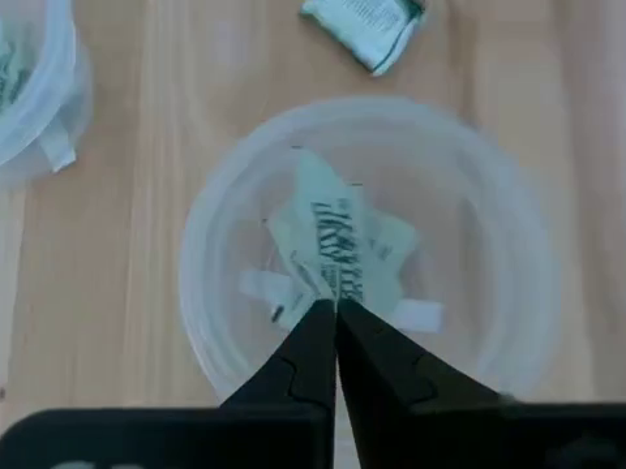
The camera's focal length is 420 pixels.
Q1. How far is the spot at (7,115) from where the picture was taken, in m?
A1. 0.134 m

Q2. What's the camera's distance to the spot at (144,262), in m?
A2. 0.172 m

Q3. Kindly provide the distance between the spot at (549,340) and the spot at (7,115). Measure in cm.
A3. 21.5 cm

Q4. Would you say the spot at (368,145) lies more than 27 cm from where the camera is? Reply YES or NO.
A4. NO

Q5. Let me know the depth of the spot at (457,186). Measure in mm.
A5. 182 mm

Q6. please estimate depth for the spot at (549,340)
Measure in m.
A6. 0.171 m

